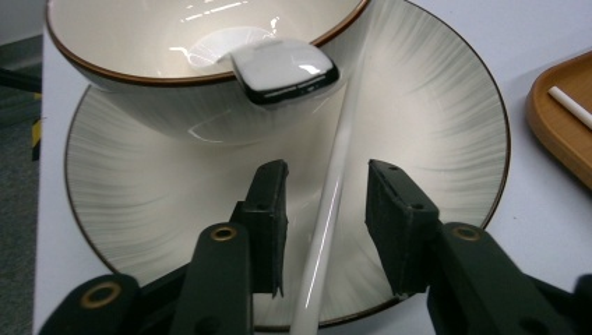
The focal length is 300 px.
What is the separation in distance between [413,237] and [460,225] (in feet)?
0.034

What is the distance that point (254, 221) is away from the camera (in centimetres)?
6.8

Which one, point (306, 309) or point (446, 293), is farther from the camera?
point (306, 309)

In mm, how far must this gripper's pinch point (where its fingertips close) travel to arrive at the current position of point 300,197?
20

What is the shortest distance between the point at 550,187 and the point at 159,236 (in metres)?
0.168

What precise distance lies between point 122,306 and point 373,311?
6.3 cm

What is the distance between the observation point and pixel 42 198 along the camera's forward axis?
0.147 m

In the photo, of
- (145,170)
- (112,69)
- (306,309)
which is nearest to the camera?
(306,309)

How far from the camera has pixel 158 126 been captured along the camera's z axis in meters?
0.099

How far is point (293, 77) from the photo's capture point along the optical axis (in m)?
0.053

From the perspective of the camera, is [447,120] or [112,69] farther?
[447,120]

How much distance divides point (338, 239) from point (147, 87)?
8.5cm

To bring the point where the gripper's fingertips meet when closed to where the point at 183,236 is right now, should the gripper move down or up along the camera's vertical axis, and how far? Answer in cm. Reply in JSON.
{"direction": "down", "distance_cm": 2.0}

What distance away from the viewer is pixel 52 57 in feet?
0.661

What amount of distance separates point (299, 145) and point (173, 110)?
69 mm

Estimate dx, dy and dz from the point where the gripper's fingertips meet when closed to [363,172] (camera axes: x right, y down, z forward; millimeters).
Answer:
(21, -5, 22)

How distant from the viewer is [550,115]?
0.490ft

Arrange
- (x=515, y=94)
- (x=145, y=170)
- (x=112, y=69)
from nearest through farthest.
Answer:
(x=112, y=69)
(x=145, y=170)
(x=515, y=94)

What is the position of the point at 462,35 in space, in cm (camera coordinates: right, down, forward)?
(10.3, -8.2, 18.6)

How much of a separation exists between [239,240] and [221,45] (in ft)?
0.382

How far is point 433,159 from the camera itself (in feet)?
0.435

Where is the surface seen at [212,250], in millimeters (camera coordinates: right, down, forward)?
(-16, 16, 58)

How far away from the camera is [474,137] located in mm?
124

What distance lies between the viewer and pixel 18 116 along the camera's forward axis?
1028mm

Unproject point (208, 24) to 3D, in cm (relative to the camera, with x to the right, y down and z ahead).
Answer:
(-4.3, -7.0, 14.7)

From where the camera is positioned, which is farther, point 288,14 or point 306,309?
point 288,14

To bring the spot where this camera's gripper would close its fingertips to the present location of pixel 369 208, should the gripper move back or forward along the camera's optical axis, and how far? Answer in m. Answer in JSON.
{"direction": "back", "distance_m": 0.024}
